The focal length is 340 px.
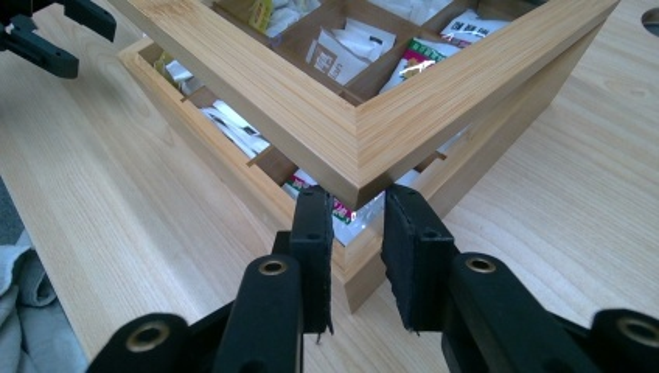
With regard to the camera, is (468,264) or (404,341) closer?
(468,264)

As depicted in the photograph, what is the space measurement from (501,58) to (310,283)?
0.119 metres

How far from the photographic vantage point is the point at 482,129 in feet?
0.571

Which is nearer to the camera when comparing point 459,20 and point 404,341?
point 404,341

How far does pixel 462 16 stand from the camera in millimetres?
229

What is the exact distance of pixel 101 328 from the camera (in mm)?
216

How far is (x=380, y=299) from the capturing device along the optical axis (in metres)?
0.209

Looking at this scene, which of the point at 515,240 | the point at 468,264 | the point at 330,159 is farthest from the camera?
the point at 515,240

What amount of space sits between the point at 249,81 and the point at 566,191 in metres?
0.227

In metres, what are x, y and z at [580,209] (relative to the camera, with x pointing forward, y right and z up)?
(0.224, 0.168, -0.015)

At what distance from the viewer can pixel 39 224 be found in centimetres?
26.1

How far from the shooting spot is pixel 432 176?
16.3 centimetres

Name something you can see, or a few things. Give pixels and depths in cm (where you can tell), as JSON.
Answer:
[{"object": "lid", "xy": [311, 101], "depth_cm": 10.5}, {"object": "box wall", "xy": [499, 148]}]

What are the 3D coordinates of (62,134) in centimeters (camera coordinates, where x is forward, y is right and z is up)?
(30.7, -24.4, 4.8)

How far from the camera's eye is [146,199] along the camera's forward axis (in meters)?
0.262

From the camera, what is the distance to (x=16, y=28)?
0.241 metres

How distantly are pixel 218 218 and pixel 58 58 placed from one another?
16.6 centimetres

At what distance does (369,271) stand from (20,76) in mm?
428
